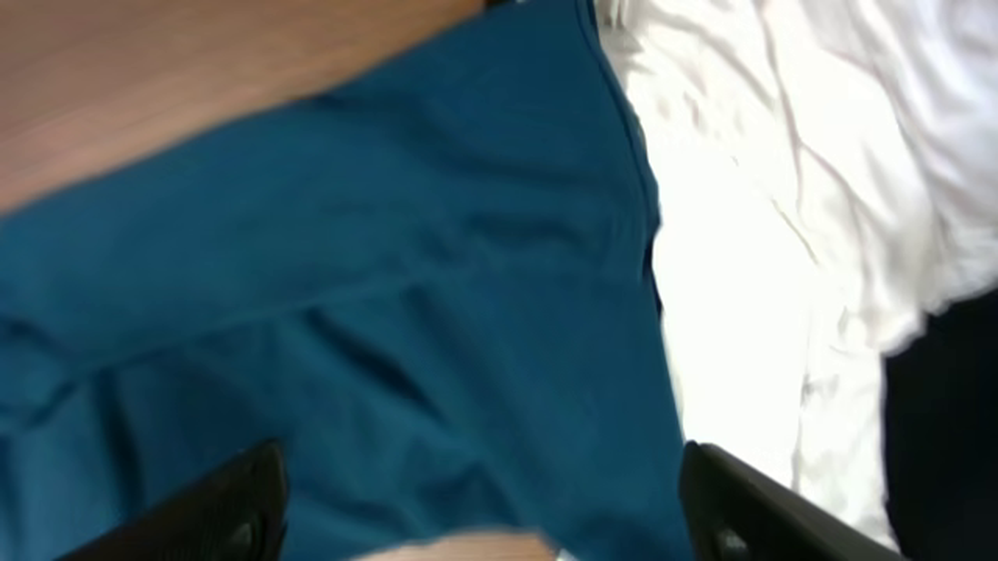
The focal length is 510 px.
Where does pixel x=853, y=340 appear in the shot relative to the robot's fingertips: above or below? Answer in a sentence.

In the shot, pixel x=853, y=340 is above the robot's fingertips.

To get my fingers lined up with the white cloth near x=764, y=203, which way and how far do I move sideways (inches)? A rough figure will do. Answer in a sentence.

The side-to-side move that centers the gripper on the white cloth near x=764, y=203 is 5 in right.

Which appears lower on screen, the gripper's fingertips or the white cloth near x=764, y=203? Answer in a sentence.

In the camera image, the gripper's fingertips appear lower than the white cloth near x=764, y=203.

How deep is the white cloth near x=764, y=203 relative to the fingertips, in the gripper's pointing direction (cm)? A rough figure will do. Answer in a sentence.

The axial distance from the jaws to the white cloth near x=764, y=203 is 18 cm.

